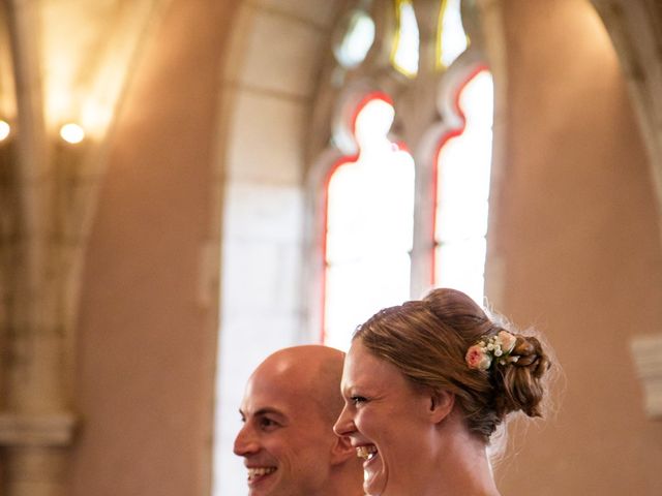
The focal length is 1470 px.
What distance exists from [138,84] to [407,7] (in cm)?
171

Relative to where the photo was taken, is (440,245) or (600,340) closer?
(600,340)

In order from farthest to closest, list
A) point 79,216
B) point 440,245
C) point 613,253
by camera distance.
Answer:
point 79,216, point 440,245, point 613,253

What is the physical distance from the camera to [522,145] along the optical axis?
20.4ft

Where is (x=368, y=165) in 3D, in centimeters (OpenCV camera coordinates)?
(21, -45, 800)

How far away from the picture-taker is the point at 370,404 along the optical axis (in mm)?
2650

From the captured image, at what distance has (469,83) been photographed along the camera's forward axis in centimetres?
729

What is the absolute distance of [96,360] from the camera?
854 centimetres

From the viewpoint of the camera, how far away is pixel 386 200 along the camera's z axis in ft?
25.6

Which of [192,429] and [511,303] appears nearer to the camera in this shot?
[511,303]

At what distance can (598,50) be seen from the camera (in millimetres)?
5891

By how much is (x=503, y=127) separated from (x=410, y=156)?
138 cm

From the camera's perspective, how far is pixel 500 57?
254 inches

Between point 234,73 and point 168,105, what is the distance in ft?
1.76

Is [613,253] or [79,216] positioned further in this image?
[79,216]

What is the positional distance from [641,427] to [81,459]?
411cm

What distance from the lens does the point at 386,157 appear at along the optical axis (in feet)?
25.8

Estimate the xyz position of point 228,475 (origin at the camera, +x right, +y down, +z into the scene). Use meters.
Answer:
(-0.55, 1.21, 7.77)

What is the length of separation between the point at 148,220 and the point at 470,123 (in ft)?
6.90

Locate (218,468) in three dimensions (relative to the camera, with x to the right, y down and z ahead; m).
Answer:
(-0.59, 1.17, 7.74)

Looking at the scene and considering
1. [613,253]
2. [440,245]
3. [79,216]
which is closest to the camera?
[613,253]

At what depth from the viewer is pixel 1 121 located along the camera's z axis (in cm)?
841

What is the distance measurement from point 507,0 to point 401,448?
420cm
